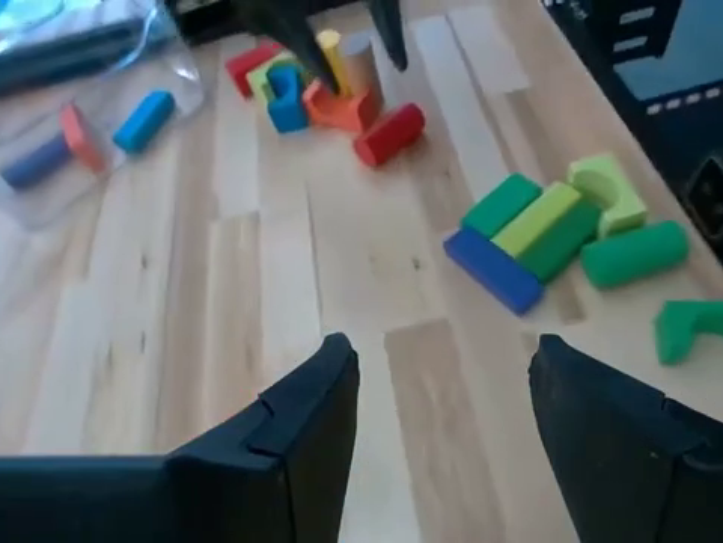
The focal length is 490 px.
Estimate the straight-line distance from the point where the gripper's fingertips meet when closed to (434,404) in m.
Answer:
0.206

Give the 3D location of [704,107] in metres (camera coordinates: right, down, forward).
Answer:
(1.062, -0.507, 1.426)

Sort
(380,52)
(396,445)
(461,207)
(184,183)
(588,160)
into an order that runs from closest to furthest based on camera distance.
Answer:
(396,445) < (588,160) < (461,207) < (184,183) < (380,52)

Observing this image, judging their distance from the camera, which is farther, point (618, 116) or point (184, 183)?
point (184, 183)

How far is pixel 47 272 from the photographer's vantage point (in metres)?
0.448

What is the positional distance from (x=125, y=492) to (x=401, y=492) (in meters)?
0.270

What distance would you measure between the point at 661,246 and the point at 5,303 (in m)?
0.517

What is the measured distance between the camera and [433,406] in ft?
0.990

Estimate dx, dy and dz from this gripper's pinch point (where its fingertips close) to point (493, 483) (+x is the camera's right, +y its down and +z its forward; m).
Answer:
(0.057, 0.100, 0.161)

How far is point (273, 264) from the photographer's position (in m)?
0.394

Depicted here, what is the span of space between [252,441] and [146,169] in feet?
1.617

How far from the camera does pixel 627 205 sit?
31.3cm

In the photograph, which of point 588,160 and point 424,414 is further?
point 588,160

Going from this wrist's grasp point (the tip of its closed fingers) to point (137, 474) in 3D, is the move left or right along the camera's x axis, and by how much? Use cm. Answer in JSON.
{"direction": "left", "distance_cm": 3.4}

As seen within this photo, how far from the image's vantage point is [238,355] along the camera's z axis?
13.98 inches

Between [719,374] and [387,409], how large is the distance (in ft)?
0.655

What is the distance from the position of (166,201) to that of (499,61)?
0.345 m

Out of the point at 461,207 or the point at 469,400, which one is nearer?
the point at 469,400

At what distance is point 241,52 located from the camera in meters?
0.579

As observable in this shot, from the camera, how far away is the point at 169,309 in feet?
1.288

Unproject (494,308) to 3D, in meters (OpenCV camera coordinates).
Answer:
(0.092, 0.025, 0.328)

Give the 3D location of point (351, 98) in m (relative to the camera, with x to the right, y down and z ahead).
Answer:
(-0.008, -0.161, 0.458)

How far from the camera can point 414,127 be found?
0.422 metres

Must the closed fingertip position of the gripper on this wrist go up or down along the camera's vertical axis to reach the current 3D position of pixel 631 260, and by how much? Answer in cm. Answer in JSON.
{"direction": "up", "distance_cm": 2.7}

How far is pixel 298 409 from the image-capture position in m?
0.071

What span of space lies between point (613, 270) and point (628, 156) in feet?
0.417

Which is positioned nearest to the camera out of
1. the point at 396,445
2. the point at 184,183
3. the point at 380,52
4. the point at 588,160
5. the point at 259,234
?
the point at 396,445
